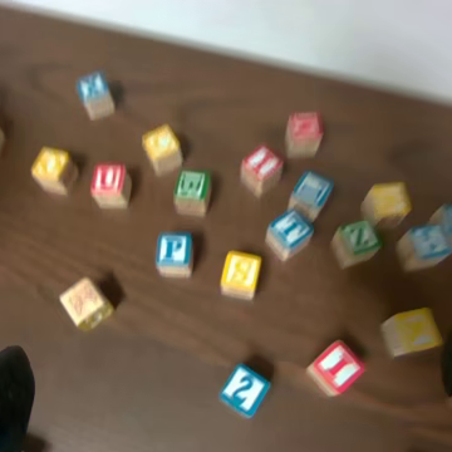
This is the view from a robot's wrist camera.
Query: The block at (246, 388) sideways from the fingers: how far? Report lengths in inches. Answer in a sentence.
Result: To be in line with the block at (246, 388), the fingertips should slide 0.5 inches to the right.
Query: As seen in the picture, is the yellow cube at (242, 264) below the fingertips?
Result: No.
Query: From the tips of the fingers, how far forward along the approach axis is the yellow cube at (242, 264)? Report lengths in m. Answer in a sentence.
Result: The fingertips would draw even with the yellow cube at (242, 264) after a forward move of 0.239 meters.
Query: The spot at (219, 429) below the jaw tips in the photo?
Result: Yes.
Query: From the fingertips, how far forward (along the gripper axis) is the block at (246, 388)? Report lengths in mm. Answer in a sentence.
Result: Looking down the gripper's axis, the fingertips are behind the block at (246, 388) by 163 millimeters.
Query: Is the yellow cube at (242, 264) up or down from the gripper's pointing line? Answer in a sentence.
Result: For pointing at the yellow cube at (242, 264), the required vertical shift in the gripper's own frame is down.
